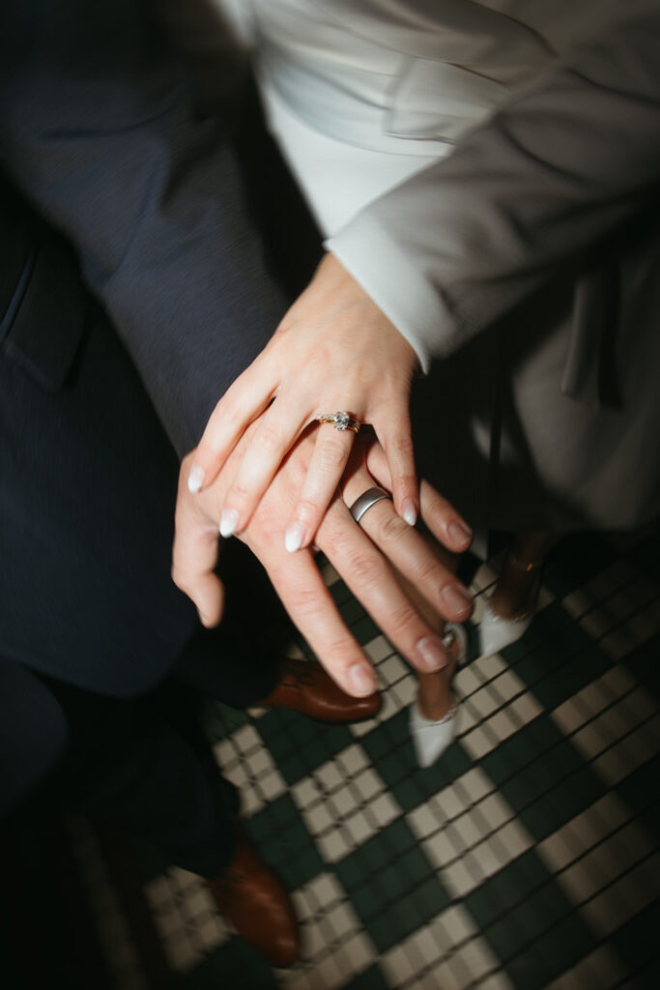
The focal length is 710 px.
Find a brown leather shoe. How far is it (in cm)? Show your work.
Location: (257, 905)
Edges: (239, 831), (289, 965)
Size in pixels = √((289 - 239)² + (965 - 831)²) = 143 px
Actual size ≈ 17.0 cm
Distance from the camera = focal length × actual size / size in pixels = 710 × 17.0 / 143 = 84.4 cm
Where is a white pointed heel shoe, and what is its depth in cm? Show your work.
Location: (444, 726)
Edges: (421, 767), (461, 626)
Size in pixels = √((461 - 421)² + (767 - 626)²) = 147 px
Actual size ≈ 18.0 cm
Distance from the camera = focal length × actual size / size in pixels = 710 × 18.0 / 147 = 86.9 cm
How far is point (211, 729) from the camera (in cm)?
102.4
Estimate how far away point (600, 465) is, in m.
0.645
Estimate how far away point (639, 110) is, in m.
0.435
